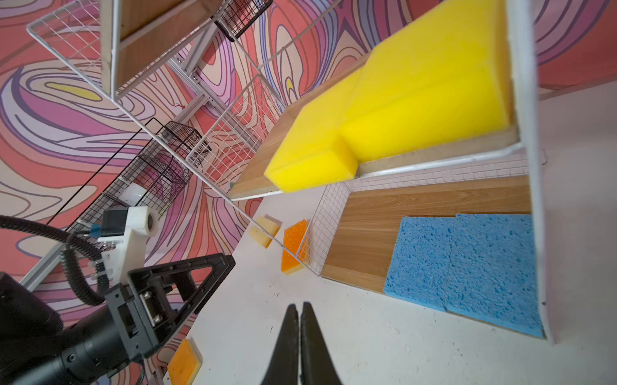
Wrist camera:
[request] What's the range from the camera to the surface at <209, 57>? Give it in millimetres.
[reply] I'd estimate 661 millimetres.
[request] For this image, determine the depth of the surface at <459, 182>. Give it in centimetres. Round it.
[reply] Maybe 35 centimetres.
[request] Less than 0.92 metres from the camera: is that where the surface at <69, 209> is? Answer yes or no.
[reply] Yes
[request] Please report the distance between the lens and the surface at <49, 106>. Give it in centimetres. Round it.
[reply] About 53 centimetres from the camera.
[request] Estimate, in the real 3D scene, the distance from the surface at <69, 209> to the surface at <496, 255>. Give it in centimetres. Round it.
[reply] Close to 84 centimetres.
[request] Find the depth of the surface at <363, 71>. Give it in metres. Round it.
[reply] Its depth is about 0.15 metres.
